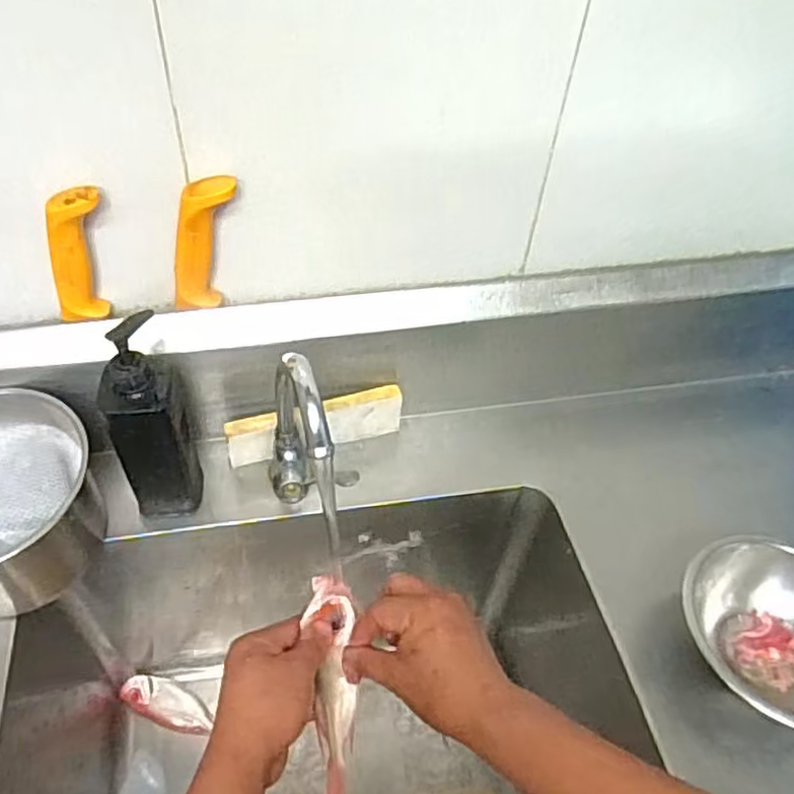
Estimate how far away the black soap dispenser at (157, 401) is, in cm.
60.5
